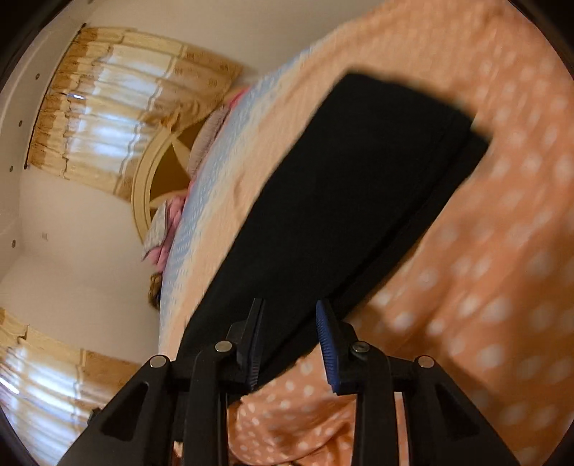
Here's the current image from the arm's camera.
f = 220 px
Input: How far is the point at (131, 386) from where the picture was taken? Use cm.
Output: 5.0
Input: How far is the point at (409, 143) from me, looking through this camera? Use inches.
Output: 4.1
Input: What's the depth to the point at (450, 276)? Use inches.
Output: 2.9
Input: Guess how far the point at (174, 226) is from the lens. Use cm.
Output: 143.0
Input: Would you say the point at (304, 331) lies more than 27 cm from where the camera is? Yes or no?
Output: no
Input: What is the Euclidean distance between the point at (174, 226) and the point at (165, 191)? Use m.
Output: 0.508
